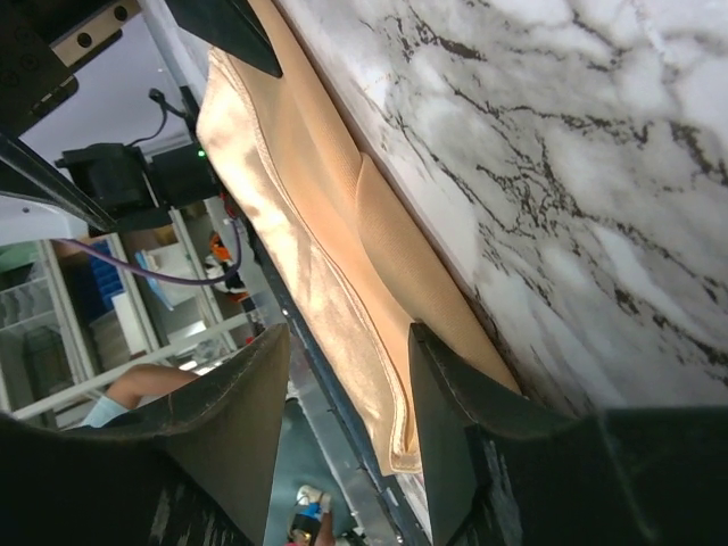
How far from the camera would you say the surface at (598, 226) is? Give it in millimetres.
About 72 millimetres.
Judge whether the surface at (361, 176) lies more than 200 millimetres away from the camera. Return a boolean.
false
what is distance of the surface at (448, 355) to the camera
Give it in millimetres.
Looks like 110 millimetres.
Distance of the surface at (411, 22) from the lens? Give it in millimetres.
93 millimetres from the camera.
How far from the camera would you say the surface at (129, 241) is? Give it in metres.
Estimated at 2.426 metres.
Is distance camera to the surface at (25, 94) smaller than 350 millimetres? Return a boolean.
true
